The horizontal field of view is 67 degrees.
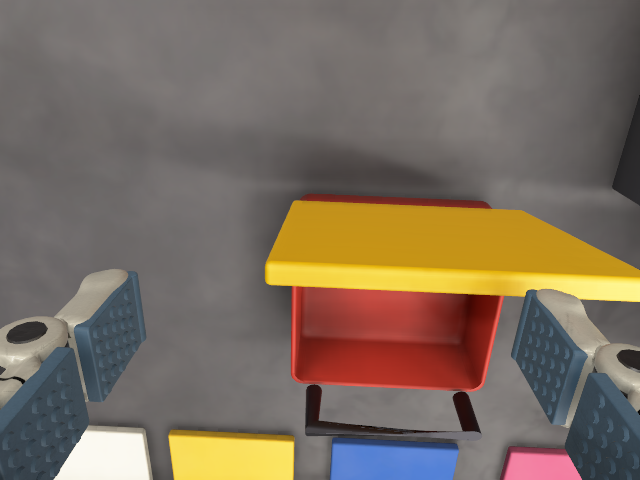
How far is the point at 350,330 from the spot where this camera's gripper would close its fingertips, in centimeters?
20.8

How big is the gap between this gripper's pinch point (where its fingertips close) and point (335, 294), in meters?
0.192

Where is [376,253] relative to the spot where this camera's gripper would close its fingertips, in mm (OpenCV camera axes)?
(16, -16, 22)

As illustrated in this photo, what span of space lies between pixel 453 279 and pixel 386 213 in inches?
3.32

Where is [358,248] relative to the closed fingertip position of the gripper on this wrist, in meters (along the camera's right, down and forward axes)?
(0.010, -0.018, 0.027)

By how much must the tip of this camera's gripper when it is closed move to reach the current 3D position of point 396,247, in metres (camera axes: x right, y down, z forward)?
(0.024, -0.018, 0.030)

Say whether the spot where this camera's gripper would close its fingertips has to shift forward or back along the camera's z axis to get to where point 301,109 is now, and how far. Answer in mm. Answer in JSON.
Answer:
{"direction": "forward", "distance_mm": 143}

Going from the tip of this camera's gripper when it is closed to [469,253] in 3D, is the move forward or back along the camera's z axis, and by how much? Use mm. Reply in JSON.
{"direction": "forward", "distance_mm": 26}

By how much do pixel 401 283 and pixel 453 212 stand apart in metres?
0.101

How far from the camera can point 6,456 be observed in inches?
3.28

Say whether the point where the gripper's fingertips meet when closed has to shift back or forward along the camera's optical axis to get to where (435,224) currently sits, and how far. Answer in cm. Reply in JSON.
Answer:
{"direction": "forward", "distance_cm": 6.9}

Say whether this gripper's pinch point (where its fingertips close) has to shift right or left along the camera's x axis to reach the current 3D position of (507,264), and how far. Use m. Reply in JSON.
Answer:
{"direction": "right", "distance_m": 0.057}

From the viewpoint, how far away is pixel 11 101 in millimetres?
285

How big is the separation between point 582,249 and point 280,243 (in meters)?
0.110

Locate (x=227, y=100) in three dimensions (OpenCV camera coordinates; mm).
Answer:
(-54, -81, 281)

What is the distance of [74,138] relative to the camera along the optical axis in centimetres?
29.3

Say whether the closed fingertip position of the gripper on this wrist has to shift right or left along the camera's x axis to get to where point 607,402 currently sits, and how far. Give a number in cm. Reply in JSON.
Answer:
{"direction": "right", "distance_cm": 5.4}

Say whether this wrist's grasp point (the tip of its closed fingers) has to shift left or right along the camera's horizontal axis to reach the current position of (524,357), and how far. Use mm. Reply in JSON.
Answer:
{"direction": "right", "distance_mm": 53}

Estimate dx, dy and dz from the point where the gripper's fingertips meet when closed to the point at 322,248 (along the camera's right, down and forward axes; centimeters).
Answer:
(-0.2, -1.8, 2.5)

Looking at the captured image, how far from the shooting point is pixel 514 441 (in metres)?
0.384
